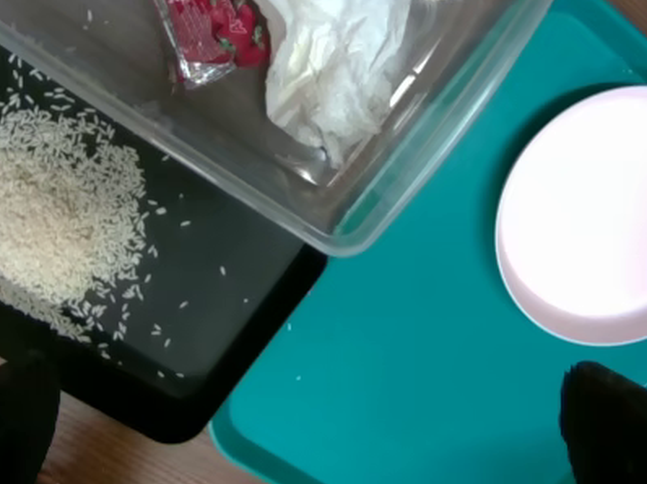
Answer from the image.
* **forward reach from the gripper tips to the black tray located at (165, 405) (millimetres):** 210
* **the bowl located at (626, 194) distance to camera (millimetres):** 381
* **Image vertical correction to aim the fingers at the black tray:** down
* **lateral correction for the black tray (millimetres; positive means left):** 109
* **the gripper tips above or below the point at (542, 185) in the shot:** below
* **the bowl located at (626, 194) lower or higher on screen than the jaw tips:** higher
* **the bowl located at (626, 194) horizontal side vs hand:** right
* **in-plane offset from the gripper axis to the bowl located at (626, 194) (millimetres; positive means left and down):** [-228, 95]
